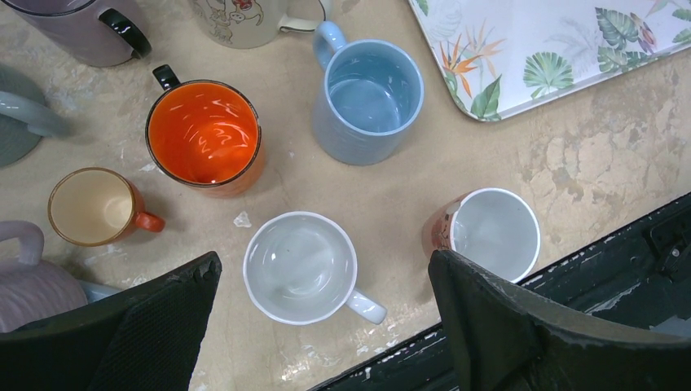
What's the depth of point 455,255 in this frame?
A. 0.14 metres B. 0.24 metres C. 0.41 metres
A
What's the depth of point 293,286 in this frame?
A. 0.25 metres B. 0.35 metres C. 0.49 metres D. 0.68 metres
B
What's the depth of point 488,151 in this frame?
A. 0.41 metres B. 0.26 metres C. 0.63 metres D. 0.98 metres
A
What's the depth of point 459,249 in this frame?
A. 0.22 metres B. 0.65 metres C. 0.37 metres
C
